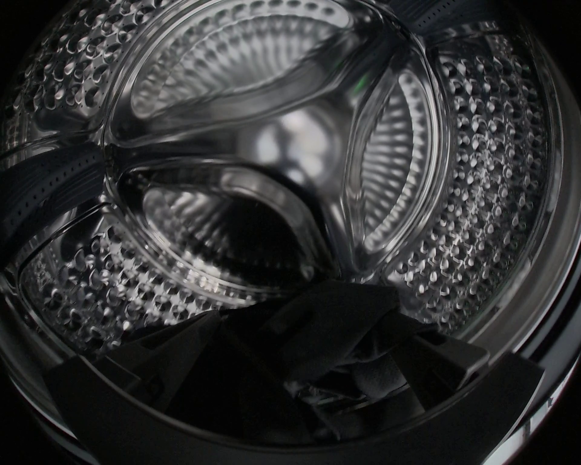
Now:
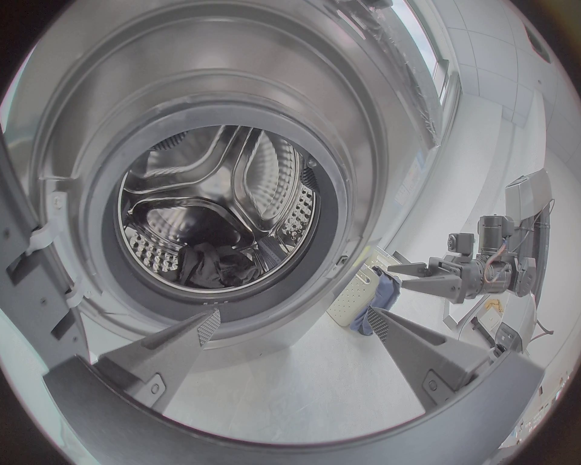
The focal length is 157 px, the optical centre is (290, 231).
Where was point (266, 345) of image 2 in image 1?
out of view
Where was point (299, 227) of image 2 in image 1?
[438, 275]
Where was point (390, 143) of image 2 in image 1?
out of view
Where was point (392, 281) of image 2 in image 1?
out of view
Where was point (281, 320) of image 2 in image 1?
out of view
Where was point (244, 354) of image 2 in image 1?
out of view
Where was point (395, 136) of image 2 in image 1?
out of view
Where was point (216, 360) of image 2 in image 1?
out of view
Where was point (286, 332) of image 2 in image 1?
out of view
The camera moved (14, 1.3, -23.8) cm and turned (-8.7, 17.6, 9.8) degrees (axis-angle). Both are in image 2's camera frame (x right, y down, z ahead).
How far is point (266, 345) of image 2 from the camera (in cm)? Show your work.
Match in image 1: out of view, so can't triangulate
Estimated depth ≈ 37.6 cm
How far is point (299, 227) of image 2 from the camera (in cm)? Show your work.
Match in image 1: (438, 275)
Lens distortion: too large to triangulate
Estimated depth ≈ 48.6 cm
